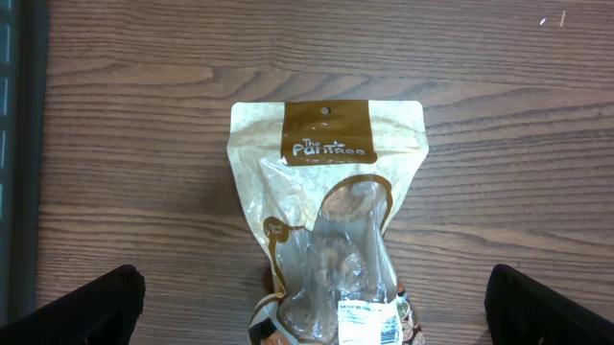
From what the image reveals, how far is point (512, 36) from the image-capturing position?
0.257 meters

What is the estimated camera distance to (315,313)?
0.231m

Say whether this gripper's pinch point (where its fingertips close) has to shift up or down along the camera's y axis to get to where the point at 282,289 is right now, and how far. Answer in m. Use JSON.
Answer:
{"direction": "down", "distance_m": 0.057}

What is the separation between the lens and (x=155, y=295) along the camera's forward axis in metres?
0.260

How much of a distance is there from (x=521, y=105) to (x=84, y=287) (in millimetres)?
307

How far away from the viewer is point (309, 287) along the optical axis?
0.769 feet

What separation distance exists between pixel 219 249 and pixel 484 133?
24.1 cm

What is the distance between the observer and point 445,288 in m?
0.259

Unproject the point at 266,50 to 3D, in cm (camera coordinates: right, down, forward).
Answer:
(-3.5, -10.2, 25.9)

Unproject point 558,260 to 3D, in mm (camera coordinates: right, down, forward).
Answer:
(210, 73, 258)

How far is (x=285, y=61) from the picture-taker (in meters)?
0.258

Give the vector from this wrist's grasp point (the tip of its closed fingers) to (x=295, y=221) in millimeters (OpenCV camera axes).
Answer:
(-8, 2, 133)

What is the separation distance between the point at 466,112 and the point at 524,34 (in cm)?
8.1

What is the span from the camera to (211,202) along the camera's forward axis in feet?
0.851

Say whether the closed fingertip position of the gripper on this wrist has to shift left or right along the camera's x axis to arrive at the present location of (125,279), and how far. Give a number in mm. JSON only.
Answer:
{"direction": "left", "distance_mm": 51}

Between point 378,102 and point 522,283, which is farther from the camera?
point 378,102

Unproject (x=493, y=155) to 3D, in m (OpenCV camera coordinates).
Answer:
(0.155, -0.015, 0.258)

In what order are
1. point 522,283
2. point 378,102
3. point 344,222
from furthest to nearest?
1. point 378,102
2. point 344,222
3. point 522,283

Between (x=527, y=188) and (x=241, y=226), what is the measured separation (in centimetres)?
24.1

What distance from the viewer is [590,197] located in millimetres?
258

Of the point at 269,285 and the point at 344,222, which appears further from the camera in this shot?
the point at 269,285

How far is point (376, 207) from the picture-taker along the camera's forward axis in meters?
0.230

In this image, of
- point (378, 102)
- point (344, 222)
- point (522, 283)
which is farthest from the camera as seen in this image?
point (378, 102)

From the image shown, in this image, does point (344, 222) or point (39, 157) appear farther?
point (39, 157)

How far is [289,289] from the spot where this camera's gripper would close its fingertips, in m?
0.154

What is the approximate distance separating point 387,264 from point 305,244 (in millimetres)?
63

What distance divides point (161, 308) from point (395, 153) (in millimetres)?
229
